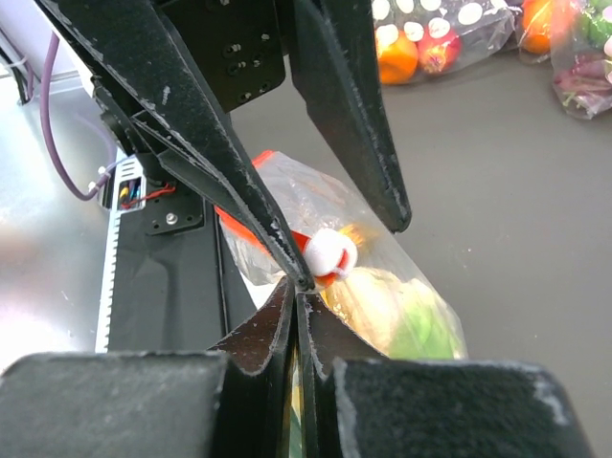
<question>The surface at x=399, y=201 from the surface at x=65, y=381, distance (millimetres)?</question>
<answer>roughly 99 millimetres</answer>
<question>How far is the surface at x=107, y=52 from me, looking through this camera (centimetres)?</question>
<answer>roughly 8.3 centimetres</answer>
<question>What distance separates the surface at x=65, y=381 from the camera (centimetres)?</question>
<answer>roughly 3.2 centimetres</answer>
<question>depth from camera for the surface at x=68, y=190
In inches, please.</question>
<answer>roughly 19.9 inches</answer>
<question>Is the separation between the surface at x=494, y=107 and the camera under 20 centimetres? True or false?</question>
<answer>false</answer>
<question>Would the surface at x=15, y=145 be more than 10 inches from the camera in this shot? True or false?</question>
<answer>true</answer>
